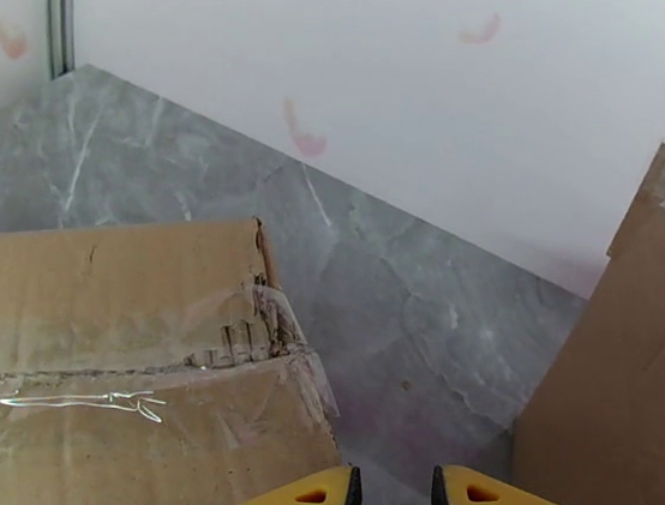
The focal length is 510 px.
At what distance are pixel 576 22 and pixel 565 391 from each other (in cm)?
26.0

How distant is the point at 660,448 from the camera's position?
0.126m

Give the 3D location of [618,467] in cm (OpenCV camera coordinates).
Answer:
(10.3, 8.2, 15.2)

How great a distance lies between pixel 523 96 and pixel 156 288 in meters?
0.320

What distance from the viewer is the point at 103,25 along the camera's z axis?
0.540m

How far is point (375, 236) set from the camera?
0.444 m

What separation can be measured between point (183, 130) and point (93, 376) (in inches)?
16.55

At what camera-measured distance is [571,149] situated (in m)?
0.366

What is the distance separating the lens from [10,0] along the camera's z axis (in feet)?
1.537

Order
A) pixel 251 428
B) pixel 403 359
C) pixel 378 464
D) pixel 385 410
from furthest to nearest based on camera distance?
pixel 403 359 → pixel 385 410 → pixel 378 464 → pixel 251 428

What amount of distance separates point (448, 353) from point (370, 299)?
7.3 centimetres

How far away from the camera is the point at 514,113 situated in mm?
376

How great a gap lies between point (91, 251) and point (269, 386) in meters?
0.081

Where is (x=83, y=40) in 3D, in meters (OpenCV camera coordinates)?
(-0.348, -0.278, 0.574)

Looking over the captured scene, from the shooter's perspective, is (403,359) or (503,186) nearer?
(403,359)

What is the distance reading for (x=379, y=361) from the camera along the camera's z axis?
35.2 cm

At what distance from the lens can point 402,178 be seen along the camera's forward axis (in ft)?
1.510

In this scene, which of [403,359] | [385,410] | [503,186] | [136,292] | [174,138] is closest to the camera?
[136,292]

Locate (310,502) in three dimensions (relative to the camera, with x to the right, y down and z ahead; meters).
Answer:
(-0.005, 0.042, 0.078)

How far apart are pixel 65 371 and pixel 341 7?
0.369m

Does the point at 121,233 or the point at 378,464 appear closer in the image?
the point at 121,233

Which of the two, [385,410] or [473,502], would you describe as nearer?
[473,502]

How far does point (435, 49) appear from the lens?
0.379 m
